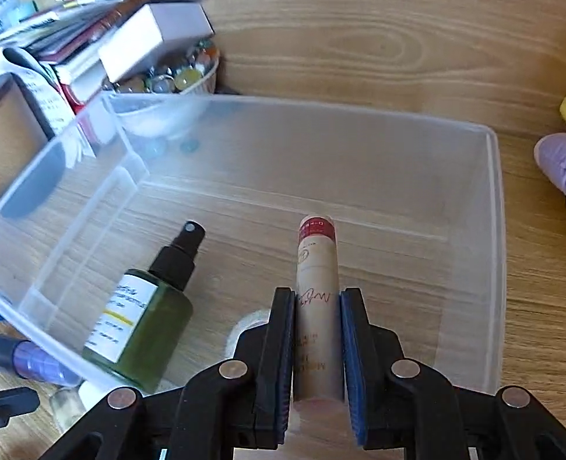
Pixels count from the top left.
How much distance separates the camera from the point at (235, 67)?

Approximately 30.6 centimetres.

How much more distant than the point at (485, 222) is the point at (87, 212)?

Approximately 11.3 centimetres.

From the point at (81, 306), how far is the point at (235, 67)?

Approximately 23.8 centimetres.

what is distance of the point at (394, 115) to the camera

Approximately 16.2 centimetres.

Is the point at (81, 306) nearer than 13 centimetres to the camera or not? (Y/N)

N.

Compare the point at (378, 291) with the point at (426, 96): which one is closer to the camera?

The point at (378, 291).

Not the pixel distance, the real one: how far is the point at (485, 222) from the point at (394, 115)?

Approximately 6.9 centimetres.

